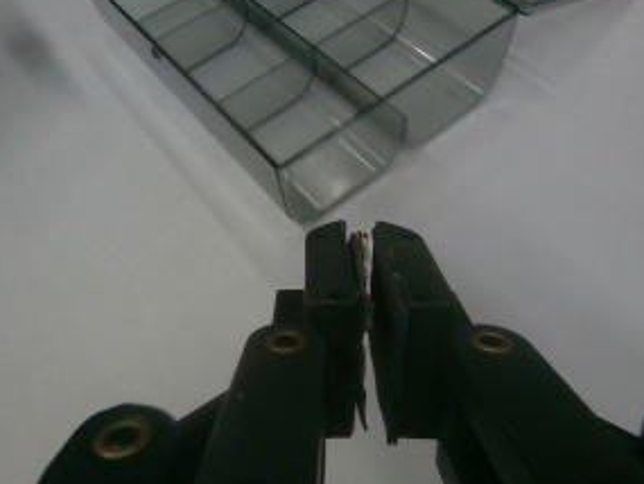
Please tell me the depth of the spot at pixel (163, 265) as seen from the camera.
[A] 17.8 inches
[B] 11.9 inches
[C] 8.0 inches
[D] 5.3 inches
C
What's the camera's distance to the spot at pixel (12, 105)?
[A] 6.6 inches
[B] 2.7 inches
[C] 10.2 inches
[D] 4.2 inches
C
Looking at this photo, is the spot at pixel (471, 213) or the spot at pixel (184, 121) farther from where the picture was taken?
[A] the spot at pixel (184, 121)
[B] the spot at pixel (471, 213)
A
